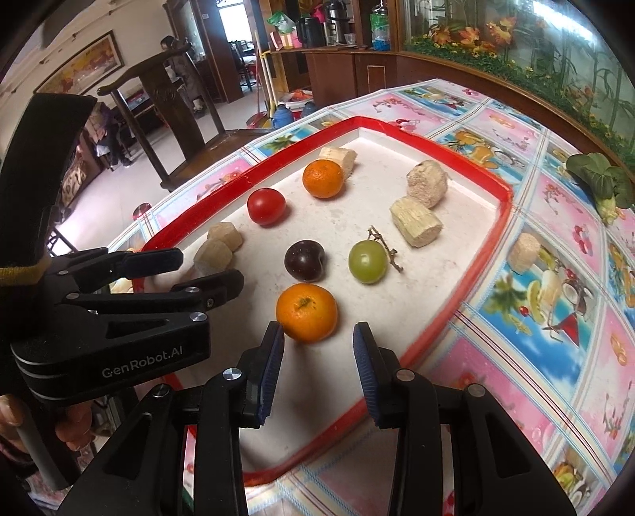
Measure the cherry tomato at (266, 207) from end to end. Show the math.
True size ≈ 3.0 cm
Edge pixels: (266, 188), (266, 225)
Size in the image = 225 - 188 = 37 px
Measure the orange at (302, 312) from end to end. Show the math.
True size ≈ 3.4 cm
Edge pixels: (275, 310), (337, 316)
Size in the image = √((337 - 275)² + (316 - 310)²) = 62 px
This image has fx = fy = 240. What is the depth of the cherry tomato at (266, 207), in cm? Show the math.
Depth = focal length × true size / size in the image = 240 × 3.0 / 37 = 19.5 cm
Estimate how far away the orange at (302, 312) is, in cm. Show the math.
Depth = focal length × true size / size in the image = 240 × 3.4 / 62 = 13.2 cm
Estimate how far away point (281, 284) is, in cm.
16.7
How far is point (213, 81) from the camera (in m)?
2.59
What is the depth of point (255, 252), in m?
0.19
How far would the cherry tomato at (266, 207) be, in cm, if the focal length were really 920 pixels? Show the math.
Depth = focal length × true size / size in the image = 920 × 3.0 / 37 = 74.6 cm
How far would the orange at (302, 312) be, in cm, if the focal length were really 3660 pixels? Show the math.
Depth = focal length × true size / size in the image = 3660 × 3.4 / 62 = 200.7 cm
